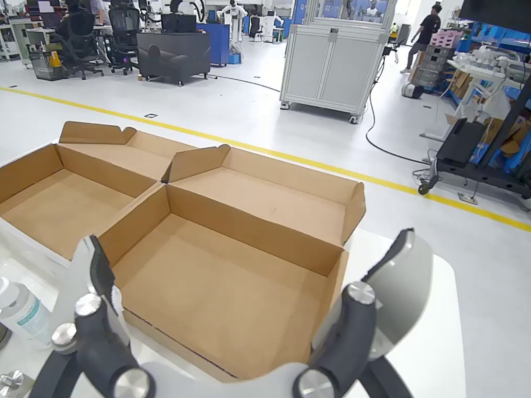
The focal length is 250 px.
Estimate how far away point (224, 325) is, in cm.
32.8
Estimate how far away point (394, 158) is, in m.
2.089
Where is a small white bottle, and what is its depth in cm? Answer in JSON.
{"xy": [10, 304], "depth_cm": 24.0}
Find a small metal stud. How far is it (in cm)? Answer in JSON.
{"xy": [13, 383], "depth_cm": 23.2}
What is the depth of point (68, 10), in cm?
325.0
